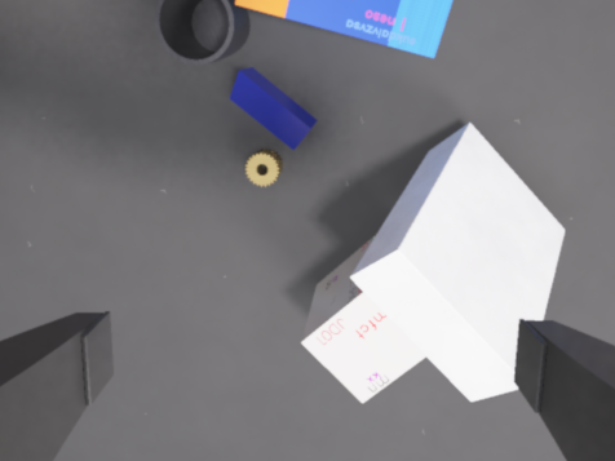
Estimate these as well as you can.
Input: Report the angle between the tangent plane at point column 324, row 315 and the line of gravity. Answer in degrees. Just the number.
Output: 1
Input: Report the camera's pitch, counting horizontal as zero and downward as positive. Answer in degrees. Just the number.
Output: 70
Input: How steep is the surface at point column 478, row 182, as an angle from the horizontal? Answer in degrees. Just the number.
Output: 62
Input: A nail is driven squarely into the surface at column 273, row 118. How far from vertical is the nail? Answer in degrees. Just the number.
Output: 55
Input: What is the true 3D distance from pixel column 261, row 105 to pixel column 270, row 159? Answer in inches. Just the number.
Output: 1.6
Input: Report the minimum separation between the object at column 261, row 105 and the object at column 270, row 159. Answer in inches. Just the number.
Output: 0.4
